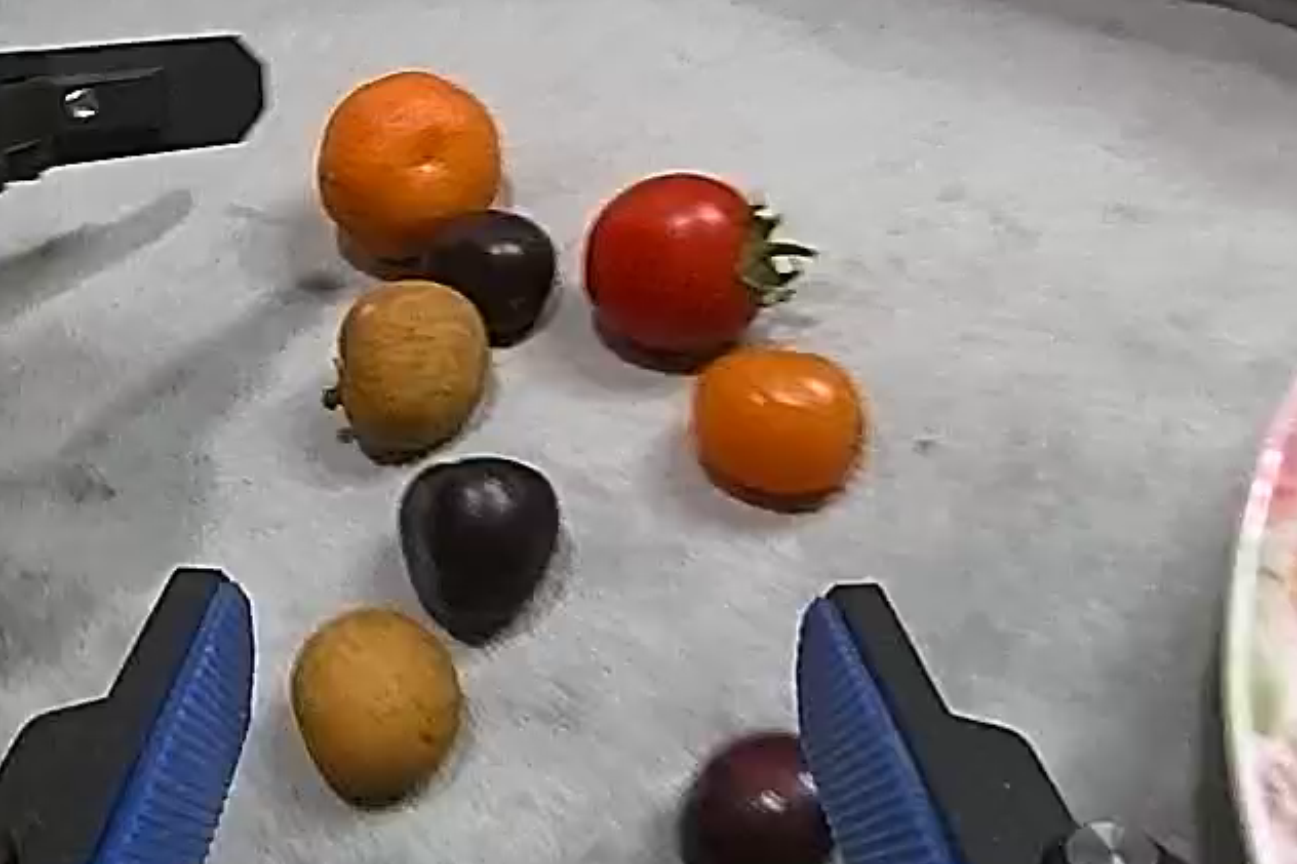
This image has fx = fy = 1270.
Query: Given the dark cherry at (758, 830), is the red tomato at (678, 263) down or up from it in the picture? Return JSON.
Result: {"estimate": "up"}
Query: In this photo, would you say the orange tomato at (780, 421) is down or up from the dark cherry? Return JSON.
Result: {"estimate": "up"}
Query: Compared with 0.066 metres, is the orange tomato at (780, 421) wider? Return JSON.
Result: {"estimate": false}
